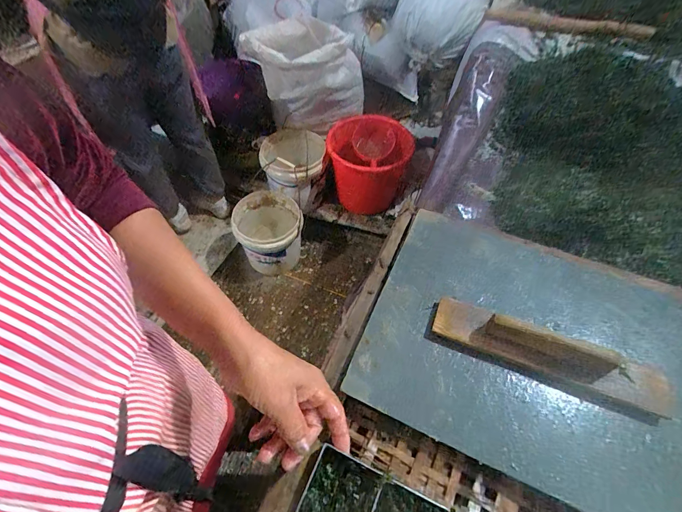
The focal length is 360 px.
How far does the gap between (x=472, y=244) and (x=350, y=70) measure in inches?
45.83

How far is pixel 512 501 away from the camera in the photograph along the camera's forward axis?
0.332 metres

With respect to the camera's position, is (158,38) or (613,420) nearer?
(613,420)

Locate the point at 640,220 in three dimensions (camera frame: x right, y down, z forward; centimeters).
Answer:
(54.4, -6.5, 64.6)

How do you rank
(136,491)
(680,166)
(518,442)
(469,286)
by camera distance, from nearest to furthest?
(136,491), (518,442), (469,286), (680,166)

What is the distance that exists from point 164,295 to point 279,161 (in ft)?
3.671

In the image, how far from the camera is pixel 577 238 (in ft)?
2.026

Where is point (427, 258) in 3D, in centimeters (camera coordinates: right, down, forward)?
(11.3, 0.3, 46.2)

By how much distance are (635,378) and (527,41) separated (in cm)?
119.2

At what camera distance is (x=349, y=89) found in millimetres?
1422

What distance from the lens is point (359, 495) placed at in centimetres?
32.9

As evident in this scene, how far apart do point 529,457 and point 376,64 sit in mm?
1595

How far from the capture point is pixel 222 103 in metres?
1.621

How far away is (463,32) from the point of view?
1.301 metres

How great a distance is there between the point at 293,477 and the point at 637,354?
38.3 centimetres

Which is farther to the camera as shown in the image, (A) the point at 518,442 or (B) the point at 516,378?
(B) the point at 516,378

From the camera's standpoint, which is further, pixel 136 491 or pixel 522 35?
pixel 522 35

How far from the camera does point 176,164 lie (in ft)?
5.269

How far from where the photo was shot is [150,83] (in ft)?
3.601

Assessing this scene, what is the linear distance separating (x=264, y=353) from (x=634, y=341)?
1.321ft

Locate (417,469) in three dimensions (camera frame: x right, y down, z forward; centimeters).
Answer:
(7.5, 21.0, 34.9)

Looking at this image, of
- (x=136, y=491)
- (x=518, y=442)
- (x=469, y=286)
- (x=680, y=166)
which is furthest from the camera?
(x=680, y=166)

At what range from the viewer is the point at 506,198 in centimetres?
72.0
